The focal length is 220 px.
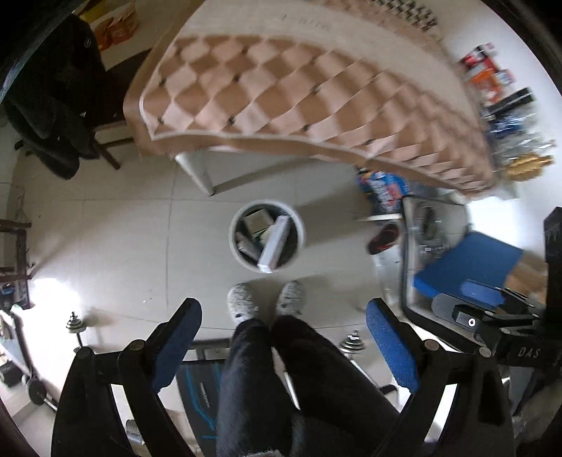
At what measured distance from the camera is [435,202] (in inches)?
25.96

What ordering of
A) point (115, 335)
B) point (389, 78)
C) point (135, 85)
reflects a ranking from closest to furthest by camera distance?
point (135, 85) < point (389, 78) < point (115, 335)

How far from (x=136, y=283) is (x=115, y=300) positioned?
17.7 cm

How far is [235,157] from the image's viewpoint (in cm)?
98.7

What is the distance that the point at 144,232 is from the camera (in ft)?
2.902

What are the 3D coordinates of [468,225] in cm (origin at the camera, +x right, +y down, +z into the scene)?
(82.9, -5.2, 70.0)

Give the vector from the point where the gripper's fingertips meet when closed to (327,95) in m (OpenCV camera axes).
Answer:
(0.069, -0.252, 0.142)

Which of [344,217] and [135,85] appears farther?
[344,217]

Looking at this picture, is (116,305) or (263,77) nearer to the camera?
(263,77)

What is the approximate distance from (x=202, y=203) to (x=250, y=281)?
16.77 inches

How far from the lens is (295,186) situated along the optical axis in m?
1.033

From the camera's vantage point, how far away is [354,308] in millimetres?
1056

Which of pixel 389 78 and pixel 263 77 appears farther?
pixel 389 78

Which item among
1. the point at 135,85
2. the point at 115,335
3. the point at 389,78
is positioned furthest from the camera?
the point at 115,335

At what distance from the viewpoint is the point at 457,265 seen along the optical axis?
21.80 inches

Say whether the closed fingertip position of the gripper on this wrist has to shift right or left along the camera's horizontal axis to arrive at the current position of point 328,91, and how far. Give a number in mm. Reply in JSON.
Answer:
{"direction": "right", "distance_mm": 71}

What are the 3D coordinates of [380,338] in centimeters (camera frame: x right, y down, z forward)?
(5.1, 5.3, 9.6)

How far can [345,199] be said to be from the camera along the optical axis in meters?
1.079

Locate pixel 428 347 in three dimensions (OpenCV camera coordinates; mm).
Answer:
(63, 48, 69)

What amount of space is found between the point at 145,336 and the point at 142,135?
3.261 ft

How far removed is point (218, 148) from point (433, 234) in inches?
28.99

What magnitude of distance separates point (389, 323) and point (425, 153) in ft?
1.299

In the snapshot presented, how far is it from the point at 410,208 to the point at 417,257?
0.167 metres

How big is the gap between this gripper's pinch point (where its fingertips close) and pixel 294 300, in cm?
82.9

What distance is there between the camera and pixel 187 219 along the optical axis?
36.60 inches

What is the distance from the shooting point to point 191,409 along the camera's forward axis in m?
0.717

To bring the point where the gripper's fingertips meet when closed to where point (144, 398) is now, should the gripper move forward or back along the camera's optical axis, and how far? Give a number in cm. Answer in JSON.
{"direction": "back", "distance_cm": 8.4}
